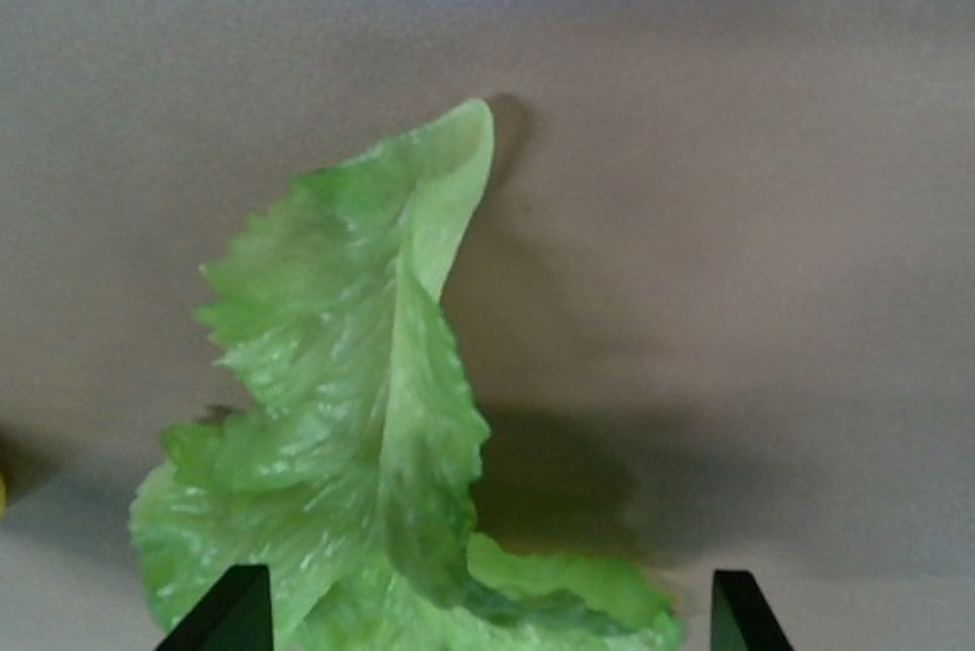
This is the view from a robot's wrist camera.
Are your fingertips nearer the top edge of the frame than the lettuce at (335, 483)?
no
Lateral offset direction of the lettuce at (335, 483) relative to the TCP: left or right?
left
